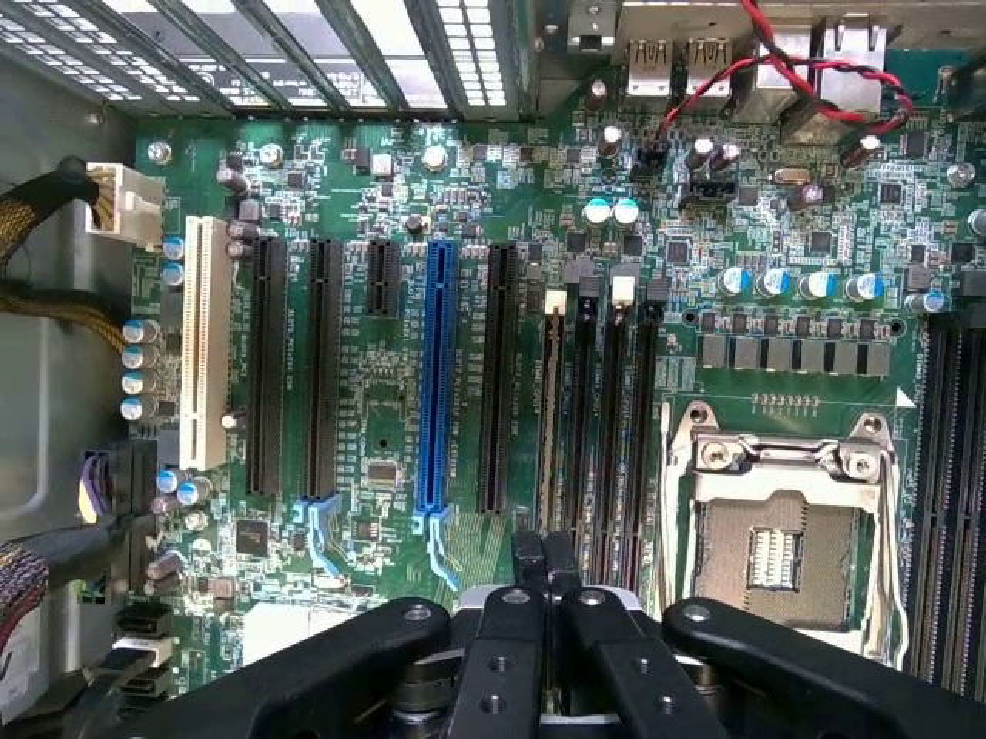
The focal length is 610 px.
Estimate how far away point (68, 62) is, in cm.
17.6
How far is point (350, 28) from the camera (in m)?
0.149
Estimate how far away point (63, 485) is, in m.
0.201
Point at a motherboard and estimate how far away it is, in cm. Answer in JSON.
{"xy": [436, 339], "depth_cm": 20.3}
